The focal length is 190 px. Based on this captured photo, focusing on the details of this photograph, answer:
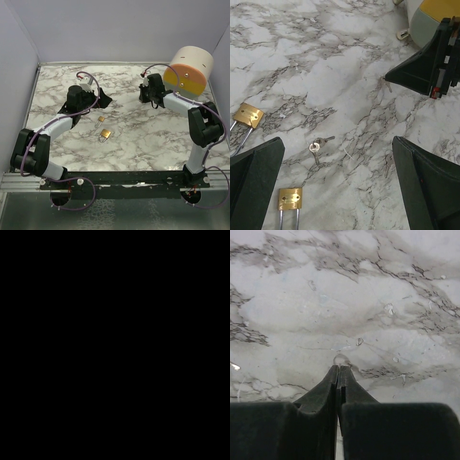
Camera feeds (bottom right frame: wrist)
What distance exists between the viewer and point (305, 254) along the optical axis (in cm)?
20.3

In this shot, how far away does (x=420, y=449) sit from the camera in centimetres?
2.9

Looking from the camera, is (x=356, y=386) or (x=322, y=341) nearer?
(x=356, y=386)

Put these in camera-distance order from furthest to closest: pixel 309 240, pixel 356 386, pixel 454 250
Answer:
pixel 309 240
pixel 454 250
pixel 356 386

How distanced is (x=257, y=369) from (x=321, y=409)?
17.9cm

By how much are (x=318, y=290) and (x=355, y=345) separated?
70 millimetres

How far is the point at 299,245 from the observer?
0.203m

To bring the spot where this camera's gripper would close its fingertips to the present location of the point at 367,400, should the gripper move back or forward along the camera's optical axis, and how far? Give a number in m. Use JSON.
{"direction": "back", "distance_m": 0.069}

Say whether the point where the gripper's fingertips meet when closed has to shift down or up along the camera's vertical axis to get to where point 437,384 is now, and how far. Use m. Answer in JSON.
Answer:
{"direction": "down", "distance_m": 0.021}

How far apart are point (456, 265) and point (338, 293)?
119mm

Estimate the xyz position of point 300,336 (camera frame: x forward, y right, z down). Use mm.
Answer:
(208, -49, -9)

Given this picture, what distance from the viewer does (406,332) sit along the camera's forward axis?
19.0 cm

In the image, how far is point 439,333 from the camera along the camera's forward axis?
186 millimetres

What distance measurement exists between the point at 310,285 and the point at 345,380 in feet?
0.437

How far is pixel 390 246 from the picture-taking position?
0.619 feet

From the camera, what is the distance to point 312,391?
0.093 meters

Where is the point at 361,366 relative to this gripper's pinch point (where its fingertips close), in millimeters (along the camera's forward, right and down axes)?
(50, 21, 4)

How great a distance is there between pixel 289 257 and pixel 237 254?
62 mm

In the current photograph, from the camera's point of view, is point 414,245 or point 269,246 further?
point 269,246

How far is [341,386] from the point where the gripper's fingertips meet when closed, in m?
0.051

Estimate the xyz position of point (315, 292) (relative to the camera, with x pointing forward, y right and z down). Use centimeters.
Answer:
(20.3, -3.2, -5.6)

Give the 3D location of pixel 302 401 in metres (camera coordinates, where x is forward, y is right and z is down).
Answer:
(0.081, -0.018, 0.024)

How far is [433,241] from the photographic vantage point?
0.182 m

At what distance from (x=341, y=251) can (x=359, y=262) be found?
0.076 feet

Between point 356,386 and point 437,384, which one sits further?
point 437,384

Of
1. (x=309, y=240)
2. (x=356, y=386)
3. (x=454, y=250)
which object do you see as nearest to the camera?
(x=356, y=386)

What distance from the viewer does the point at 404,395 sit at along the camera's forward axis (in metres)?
0.194
